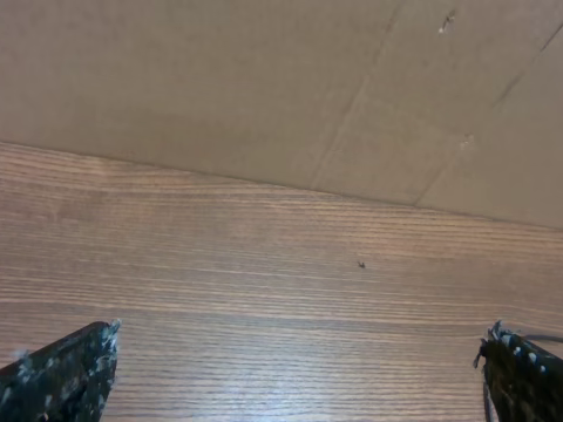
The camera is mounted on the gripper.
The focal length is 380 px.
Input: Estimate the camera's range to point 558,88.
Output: 354 mm
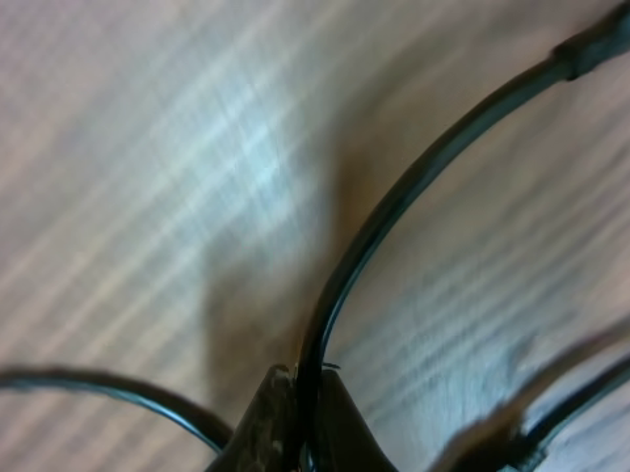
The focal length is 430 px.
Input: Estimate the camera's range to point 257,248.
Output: 106 mm
